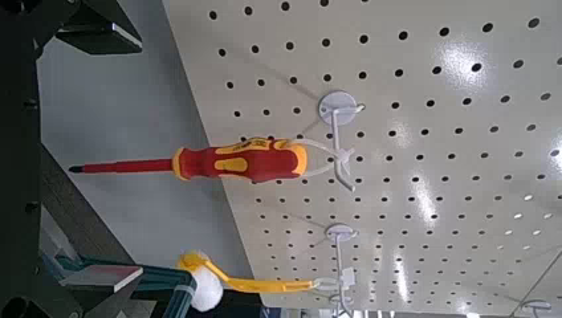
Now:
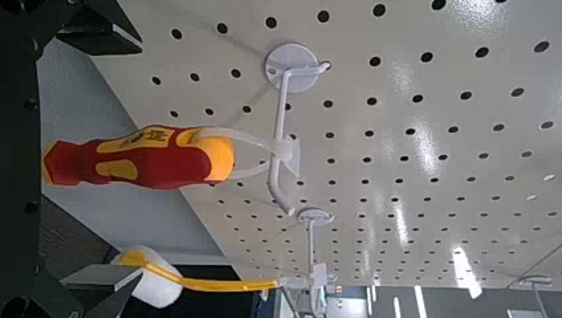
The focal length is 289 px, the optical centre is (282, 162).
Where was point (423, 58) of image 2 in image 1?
[428, 104]
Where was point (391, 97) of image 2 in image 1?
[406, 131]
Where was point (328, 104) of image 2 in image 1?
[360, 134]
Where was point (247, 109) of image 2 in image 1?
[300, 136]
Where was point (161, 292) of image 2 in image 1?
[207, 292]
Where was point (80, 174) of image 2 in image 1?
[196, 170]
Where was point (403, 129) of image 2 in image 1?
[414, 155]
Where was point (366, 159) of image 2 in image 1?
[386, 180]
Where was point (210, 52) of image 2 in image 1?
[281, 95]
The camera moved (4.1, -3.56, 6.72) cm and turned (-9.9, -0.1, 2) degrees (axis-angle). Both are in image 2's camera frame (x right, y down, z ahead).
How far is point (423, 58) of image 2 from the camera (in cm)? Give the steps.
Match in image 1: (428, 104)
Lens distortion: small
Without the rotation = (428, 104) rotated by (9.9, 0.1, -2) degrees = (433, 44)
Shift in y = 44 - 58 = -14 px
Pixels from centre = 44 - 162 = -118 px
Depth = (focal length · move down - pixels from centre · move ahead) / shift = (289 · (-3.56) - (-118) · 6.72) / (-14) = (-1028.84 - (-792.96)) / (-14) = -235.88 / (-14) = 16.8 cm
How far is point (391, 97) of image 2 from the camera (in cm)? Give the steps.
Match in image 1: (406, 131)
Lens distortion: small
Without the rotation = (406, 131) rotated by (9.9, 0.1, -2) degrees = (409, 74)
Shift in y = 74 - 97 = -23 px
Pixels from centre = 74 - 162 = -88 px
Depth = (focal length · move down - pixels from centre · move ahead) / shift = (289 · (-3.56) - (-88) · 6.72) / (-23) = (-1028.84 - (-591.36)) / (-23) = -437.48 / (-23) = 19.0 cm
